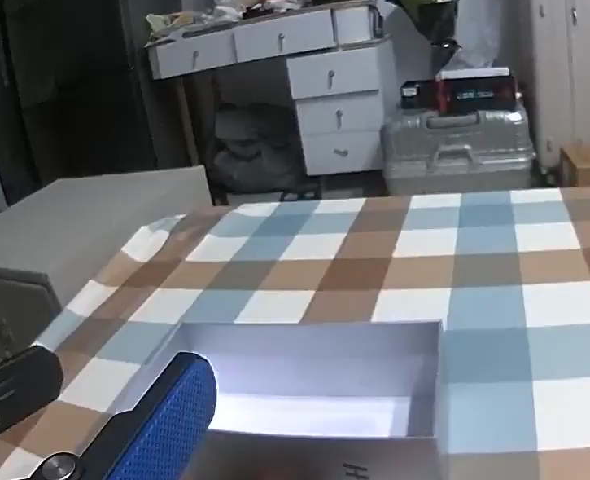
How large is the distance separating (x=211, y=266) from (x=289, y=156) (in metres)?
1.527

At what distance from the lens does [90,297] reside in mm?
550

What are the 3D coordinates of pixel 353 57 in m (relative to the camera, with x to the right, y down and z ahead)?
(0.185, -0.633, 1.664)

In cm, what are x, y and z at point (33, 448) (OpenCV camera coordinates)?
(-21.7, 16.0, 33.5)

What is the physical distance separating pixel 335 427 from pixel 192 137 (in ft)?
6.608

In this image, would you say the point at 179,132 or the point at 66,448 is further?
the point at 179,132

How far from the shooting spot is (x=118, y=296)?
54.3 centimetres

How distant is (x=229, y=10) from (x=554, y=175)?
4.425ft

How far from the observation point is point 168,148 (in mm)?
2153

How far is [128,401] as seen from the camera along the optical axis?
37.4cm

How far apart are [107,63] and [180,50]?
0.371m

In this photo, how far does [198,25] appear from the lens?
1.813 meters

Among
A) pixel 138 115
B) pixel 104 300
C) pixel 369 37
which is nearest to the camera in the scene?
pixel 104 300

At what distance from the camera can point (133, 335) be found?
18.18 inches

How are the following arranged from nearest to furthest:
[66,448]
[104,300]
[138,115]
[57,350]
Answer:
1. [66,448]
2. [57,350]
3. [104,300]
4. [138,115]

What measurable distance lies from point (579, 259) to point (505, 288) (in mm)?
85

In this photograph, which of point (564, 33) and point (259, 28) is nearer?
point (564, 33)

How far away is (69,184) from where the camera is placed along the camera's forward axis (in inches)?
35.74

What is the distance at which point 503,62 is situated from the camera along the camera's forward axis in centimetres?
185.2

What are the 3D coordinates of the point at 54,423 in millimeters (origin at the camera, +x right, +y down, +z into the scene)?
(-206, 147, 360)

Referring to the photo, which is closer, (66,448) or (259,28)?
(66,448)

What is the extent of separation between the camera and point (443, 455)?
0.744ft

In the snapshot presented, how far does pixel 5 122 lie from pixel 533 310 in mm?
2852
